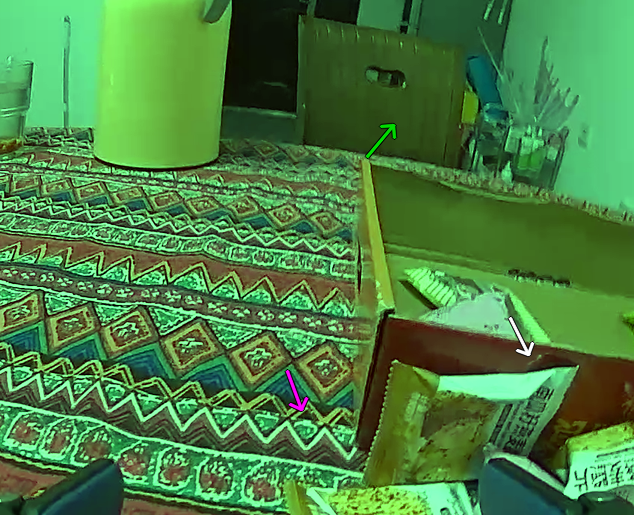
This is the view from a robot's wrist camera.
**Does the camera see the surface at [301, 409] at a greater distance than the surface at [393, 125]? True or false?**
False

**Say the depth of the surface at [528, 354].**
About 20.6 cm

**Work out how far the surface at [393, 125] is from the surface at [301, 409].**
About 102.6 cm

